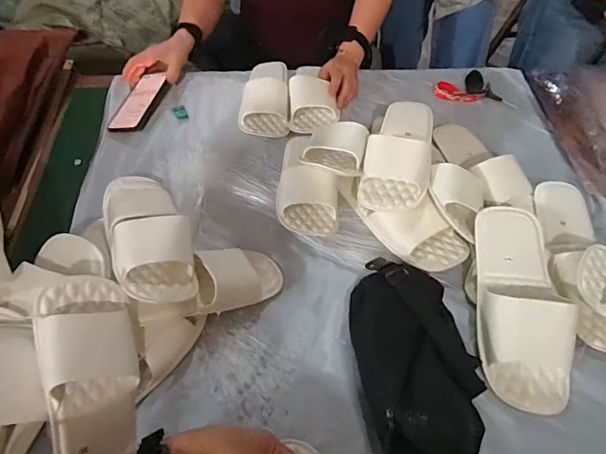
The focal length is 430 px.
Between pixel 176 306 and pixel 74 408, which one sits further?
pixel 176 306

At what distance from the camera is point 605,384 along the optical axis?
0.55 metres

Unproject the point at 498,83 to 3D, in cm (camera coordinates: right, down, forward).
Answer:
(42.5, -31.3, 93.5)

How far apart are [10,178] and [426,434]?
65.7 cm

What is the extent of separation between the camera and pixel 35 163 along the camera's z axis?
757 millimetres

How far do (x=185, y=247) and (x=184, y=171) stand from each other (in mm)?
204

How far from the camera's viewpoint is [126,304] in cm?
51.1

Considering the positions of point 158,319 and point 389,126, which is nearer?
point 158,319

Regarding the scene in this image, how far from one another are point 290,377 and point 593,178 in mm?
635

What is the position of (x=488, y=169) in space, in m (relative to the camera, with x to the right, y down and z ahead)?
(0.301, -0.093, 0.698)

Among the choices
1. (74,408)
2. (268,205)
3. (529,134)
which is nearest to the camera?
(74,408)

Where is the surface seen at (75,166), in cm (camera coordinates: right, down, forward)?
(-40.3, -10.8, 75.4)

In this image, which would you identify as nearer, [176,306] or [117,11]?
[176,306]

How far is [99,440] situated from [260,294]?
248 millimetres

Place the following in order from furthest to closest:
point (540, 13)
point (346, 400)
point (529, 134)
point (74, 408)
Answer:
point (540, 13) > point (529, 134) > point (346, 400) > point (74, 408)

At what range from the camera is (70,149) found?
0.78m

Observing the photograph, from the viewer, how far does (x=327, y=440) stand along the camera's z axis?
0.50 metres

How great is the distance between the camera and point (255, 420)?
1.698 ft

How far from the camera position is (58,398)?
0.44 meters

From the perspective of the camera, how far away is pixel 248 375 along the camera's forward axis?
53.9 cm

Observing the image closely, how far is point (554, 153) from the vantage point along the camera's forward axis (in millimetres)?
793

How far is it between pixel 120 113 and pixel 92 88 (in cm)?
13.5

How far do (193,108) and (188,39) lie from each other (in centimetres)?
15.2
